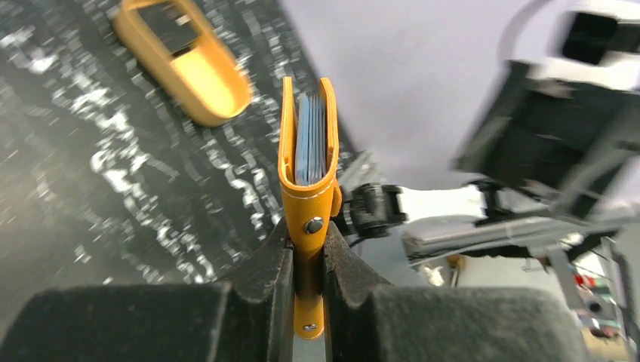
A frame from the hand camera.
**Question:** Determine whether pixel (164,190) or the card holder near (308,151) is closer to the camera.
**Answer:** The card holder near (308,151).

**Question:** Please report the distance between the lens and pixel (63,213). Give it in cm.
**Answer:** 30.2 centimetres.

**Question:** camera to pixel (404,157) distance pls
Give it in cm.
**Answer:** 80.1 centimetres.

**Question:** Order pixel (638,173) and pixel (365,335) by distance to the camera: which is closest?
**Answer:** Pixel (365,335).

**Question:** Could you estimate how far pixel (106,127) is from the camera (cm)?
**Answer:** 35.4 centimetres.

